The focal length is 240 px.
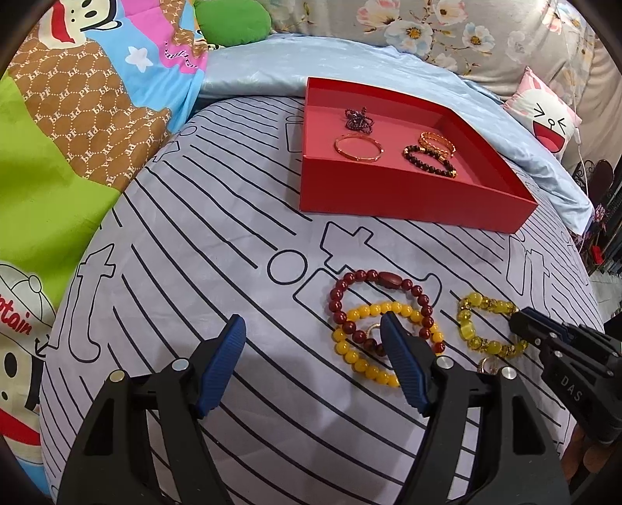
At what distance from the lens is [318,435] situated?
0.315 feet

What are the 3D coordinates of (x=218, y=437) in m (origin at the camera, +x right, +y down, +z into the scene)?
(-0.048, 0.095, 0.089)

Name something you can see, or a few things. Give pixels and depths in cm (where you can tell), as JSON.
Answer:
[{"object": "round yellow bead bracelet", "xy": [366, 365]}, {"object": "gold bangle", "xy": [360, 148]}, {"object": "red box", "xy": [408, 194], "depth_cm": 16.1}, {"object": "dark red bead bracelet", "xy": [338, 295]}]

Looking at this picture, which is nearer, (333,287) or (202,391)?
(202,391)

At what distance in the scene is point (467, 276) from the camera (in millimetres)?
160

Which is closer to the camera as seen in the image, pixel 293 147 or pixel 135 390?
pixel 135 390

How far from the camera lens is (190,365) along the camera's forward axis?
0.229ft

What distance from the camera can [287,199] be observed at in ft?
0.616

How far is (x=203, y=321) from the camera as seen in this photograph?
12.4 centimetres

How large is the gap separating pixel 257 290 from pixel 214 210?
0.252 feet

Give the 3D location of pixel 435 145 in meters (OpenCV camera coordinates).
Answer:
(0.177, -0.152, 0.284)

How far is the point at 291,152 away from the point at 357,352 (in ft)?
0.642

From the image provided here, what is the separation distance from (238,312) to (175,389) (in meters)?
0.073

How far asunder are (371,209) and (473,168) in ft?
0.694

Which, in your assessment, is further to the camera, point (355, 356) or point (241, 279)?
point (241, 279)

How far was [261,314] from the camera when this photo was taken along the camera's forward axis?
0.132 meters

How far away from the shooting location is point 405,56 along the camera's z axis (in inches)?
27.08

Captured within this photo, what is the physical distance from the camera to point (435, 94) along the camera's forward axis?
15.44 inches
